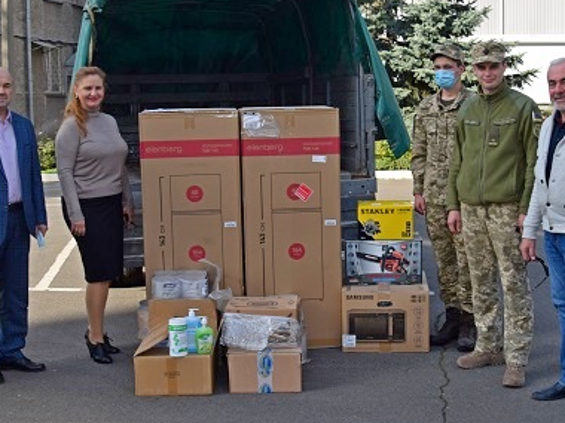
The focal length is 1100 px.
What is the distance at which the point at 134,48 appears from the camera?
11.5 metres

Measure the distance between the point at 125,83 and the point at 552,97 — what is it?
21.2 feet

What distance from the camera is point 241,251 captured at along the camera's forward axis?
7679mm

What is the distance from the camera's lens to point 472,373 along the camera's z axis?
697 cm

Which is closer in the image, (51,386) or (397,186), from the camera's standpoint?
(51,386)

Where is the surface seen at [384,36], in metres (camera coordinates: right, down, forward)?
(2.30, -3.96, 24.85)

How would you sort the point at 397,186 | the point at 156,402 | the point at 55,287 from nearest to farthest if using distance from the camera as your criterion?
the point at 156,402, the point at 55,287, the point at 397,186

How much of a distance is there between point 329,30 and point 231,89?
8.10ft

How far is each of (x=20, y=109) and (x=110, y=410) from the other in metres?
24.4

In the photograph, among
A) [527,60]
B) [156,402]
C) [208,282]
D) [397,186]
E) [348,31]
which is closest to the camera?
[156,402]

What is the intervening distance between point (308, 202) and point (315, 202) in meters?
0.05

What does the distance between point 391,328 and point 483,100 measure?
1.74 meters

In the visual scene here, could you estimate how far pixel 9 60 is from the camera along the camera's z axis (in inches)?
1076

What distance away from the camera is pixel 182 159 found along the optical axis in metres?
7.55

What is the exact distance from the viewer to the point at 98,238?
7.31 metres

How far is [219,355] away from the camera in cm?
700

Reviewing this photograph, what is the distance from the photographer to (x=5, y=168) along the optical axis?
693 centimetres

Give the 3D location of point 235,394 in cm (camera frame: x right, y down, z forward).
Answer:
(-28, 109, 661)

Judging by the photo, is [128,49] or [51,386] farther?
[128,49]

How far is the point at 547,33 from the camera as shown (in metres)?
29.9

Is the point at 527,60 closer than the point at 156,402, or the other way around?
the point at 156,402

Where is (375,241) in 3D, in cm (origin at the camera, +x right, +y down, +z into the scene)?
(67, 21, 789)

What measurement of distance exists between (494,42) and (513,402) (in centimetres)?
223
